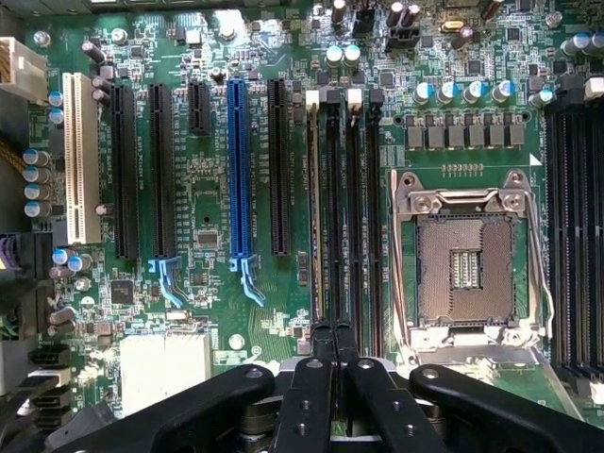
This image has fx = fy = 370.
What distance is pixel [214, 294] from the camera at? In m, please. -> 0.199 m
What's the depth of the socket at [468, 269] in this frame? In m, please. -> 0.194 m
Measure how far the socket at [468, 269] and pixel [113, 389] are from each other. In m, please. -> 0.202 m
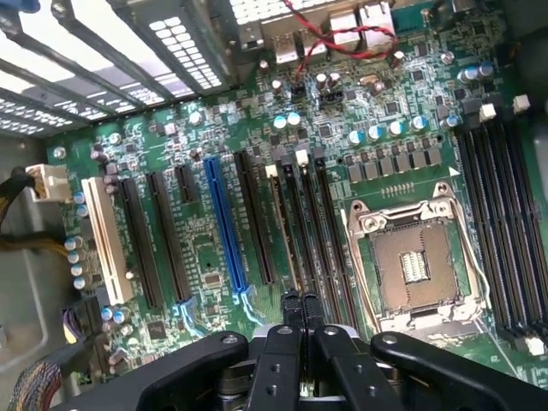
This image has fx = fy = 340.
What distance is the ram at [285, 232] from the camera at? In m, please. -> 0.227 m
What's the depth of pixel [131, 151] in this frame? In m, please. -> 0.234 m
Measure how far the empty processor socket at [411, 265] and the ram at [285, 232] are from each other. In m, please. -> 0.087 m
